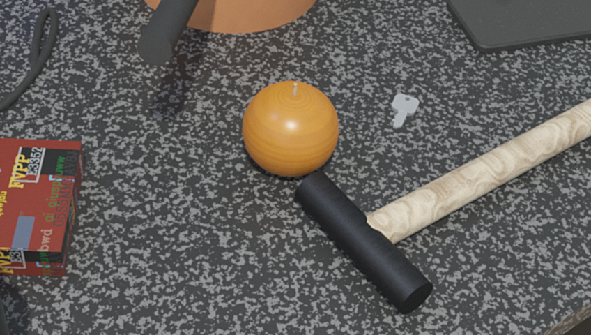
What is the direct line distance between the key located at (403, 108) and point (419, 281)?
A. 12.4 cm
B. 18.3 cm
B
Guess how far the hammer located at (429, 205) is from the lens.
A. 62.3 cm
B. 31.7 cm
A
Based on this photo, what's the distance between point (566, 130) and point (297, 195)?
A. 4.1 cm
B. 7.0 cm
C. 12.1 cm
D. 20.9 cm
D
What's the depth of the key located at (403, 108) in this frame?
A. 71.7 cm
B. 36.8 cm
A
i need the depth for point (297, 195)
A. 63.0 cm
B. 28.8 cm
A
closer to camera: point (419, 281) or point (242, 19)?
A. point (242, 19)
B. point (419, 281)
B
